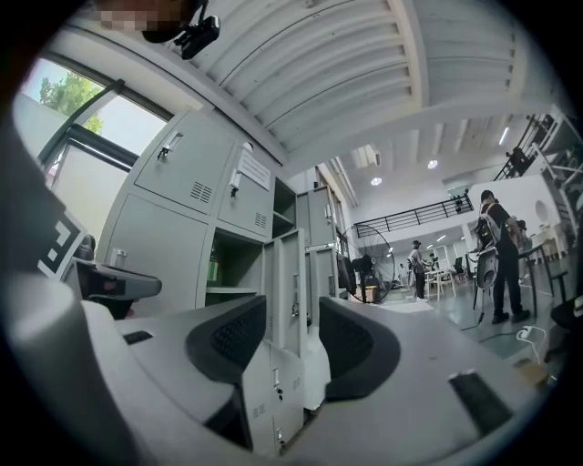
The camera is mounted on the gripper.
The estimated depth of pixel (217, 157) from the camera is 50.5 cm.
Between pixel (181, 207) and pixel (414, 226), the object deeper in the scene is pixel (414, 226).
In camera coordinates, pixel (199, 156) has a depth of 42.9 cm.
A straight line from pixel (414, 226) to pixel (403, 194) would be 133.6 cm long.
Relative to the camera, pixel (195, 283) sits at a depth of 34.5 cm.
